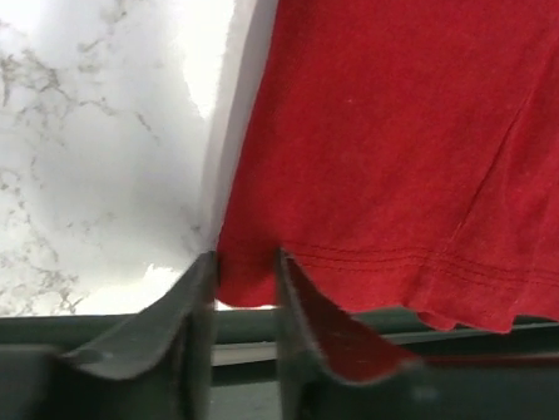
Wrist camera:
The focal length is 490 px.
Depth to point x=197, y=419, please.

10.2 centimetres

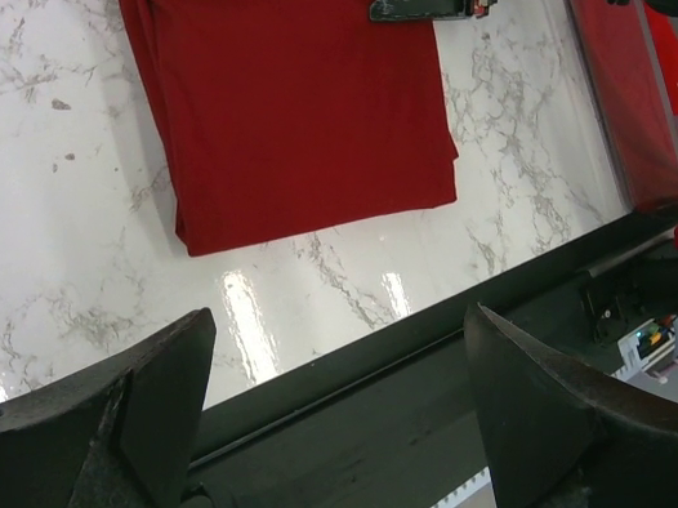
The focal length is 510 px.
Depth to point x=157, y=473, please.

10.4 centimetres

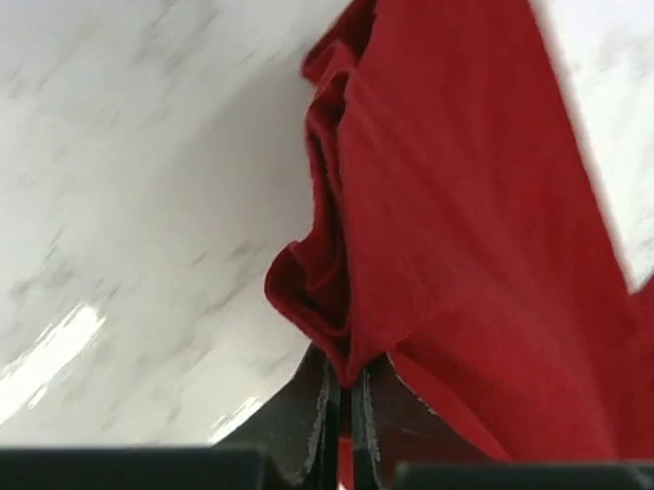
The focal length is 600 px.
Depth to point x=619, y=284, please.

48.4 centimetres

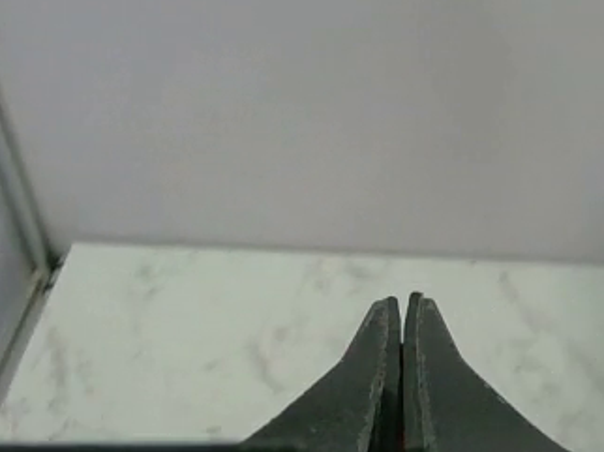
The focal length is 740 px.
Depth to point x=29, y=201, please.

82.2 centimetres

